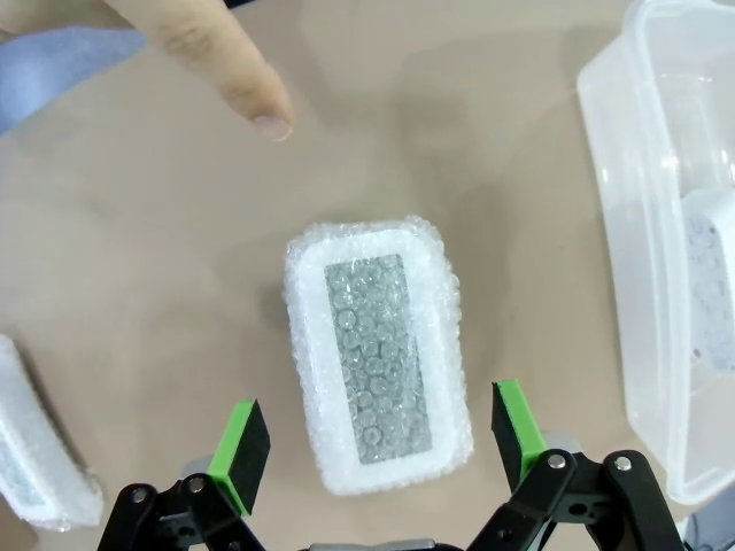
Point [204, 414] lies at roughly 27.4 centimeters from the camera.
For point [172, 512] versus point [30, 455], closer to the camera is point [172, 512].
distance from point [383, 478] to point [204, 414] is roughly 14.2 centimeters
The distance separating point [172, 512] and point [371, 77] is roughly 24.8 centimeters.
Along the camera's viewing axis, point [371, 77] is 24.1 centimeters out.
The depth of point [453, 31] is 23.7 centimeters.
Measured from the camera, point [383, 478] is 21.0 centimeters away.
